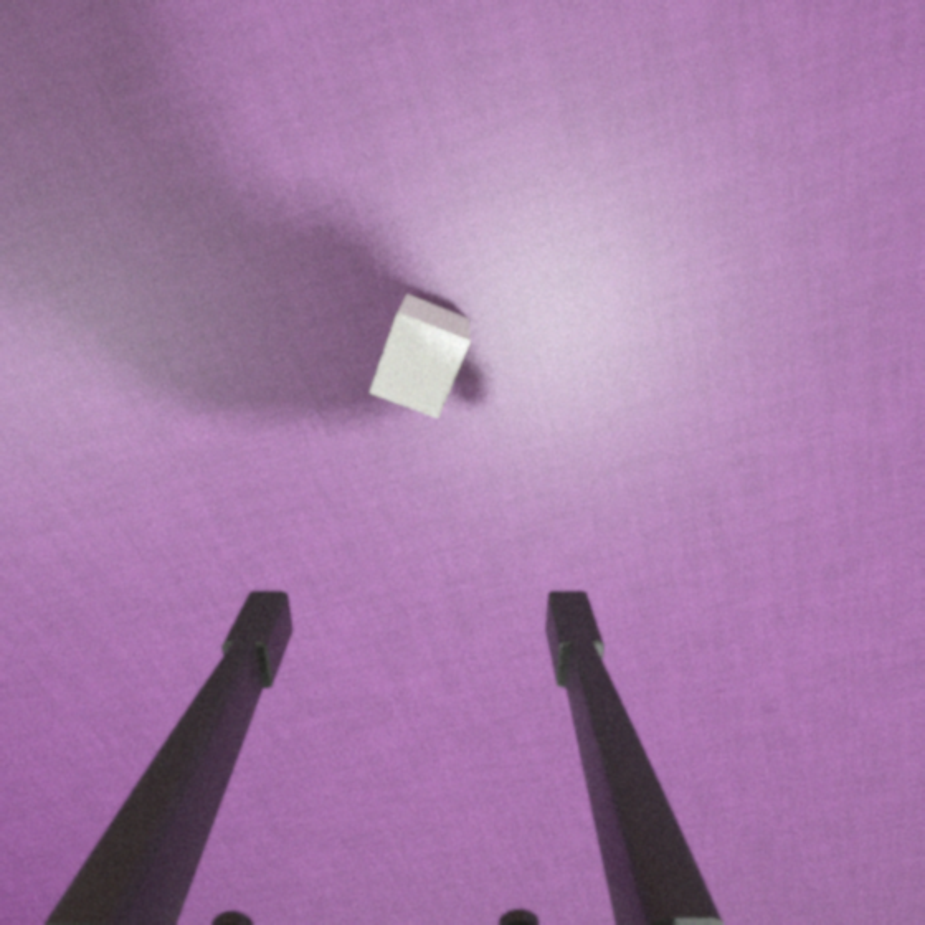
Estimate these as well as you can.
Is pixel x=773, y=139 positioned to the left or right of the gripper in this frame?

Right

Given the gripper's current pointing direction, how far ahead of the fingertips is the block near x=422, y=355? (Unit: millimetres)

91 mm

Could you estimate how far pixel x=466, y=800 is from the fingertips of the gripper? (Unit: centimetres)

29.0 cm

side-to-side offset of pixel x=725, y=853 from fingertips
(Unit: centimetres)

19.2 cm right

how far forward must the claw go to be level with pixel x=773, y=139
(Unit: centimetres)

12.6 cm

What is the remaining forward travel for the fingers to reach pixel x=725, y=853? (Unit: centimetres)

13.5 cm

